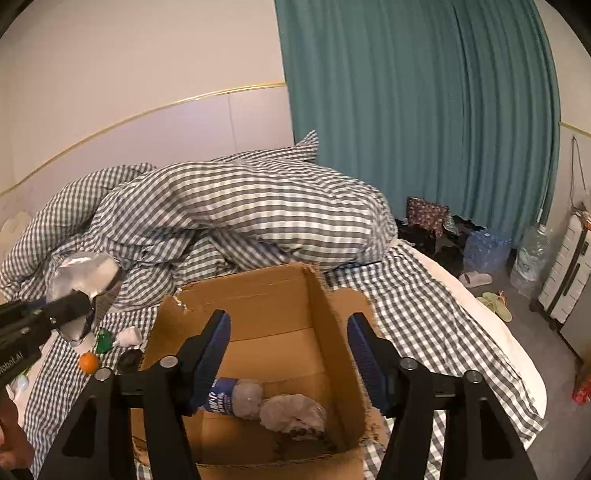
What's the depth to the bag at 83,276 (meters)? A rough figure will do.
Approximately 0.13 metres
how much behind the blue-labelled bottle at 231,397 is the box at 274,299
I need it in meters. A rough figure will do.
Approximately 0.12 metres
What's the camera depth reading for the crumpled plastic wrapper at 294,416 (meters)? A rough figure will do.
Approximately 0.26 metres
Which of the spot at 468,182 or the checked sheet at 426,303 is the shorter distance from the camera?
The checked sheet at 426,303
